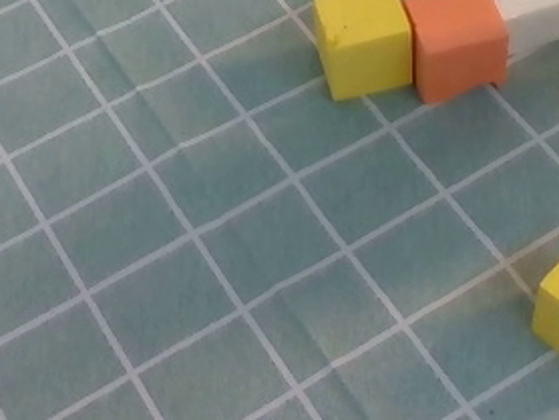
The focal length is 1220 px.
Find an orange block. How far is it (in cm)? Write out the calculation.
Pixel: (459, 29)
Edge pixels: (415, 48), (505, 27)
Apparent size = sqrt((505 - 415)**2 + (48 - 27)**2) = 92 px
Actual size ~ 3.8 cm
Depth = focal length * actual size / apparent size = 1220 * 3.8 / 92 = 50.4 cm
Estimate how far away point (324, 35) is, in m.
0.503
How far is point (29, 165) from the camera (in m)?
0.517
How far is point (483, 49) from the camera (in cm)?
50.2
